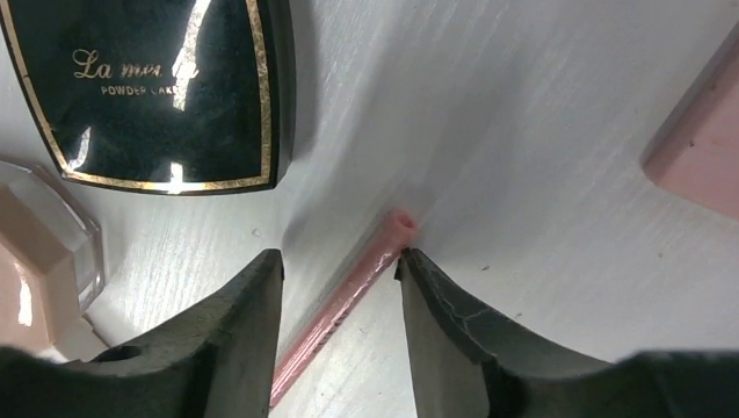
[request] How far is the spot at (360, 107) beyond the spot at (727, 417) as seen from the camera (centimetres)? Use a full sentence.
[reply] The camera's distance to the spot at (360, 107) is greater than its distance to the spot at (727, 417) by 9.9 cm.
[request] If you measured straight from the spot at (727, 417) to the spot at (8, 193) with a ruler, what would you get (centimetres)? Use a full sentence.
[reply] The Euclidean distance from the spot at (727, 417) to the spot at (8, 193) measures 16.4 cm.
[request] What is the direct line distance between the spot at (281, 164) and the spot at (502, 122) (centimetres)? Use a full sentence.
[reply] The straight-line distance between the spot at (281, 164) and the spot at (502, 122) is 5.7 cm.
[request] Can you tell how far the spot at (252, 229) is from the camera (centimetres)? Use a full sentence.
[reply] The spot at (252, 229) is at a depth of 15.4 cm.
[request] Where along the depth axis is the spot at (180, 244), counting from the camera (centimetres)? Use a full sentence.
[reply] The estimated depth of the spot at (180, 244) from the camera is 16.0 cm.
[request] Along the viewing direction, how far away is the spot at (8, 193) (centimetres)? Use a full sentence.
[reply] In camera coordinates, the spot at (8, 193) has a depth of 13.7 cm.
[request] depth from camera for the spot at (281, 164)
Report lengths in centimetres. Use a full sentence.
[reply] The spot at (281, 164) appears at a camera distance of 12.7 cm.
